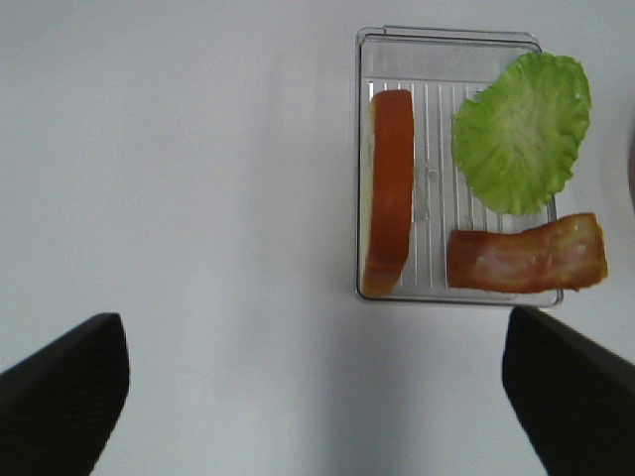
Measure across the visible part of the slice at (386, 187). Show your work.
Actual span ≈ 12.0 cm
Edges: (386, 90), (386, 294)
Apparent span = 294 − 90 = 204 px
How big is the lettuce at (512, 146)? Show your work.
Actual span ≈ 10.3 cm
Edges: (468, 182), (588, 86)
Apparent span = √((588 − 468)² + (182 − 86)²) = 154 px
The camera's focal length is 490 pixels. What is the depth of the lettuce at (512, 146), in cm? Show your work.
Distance = focal length × actual span ÷ apparent span = 490 × 10.3 ÷ 154 = 32.8 cm
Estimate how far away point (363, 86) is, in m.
0.395
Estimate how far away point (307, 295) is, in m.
0.352
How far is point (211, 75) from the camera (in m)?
0.389
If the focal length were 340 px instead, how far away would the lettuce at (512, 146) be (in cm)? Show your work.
Distance = focal length × actual span ÷ apparent span = 340 × 10.3 ÷ 154 = 22.7 cm
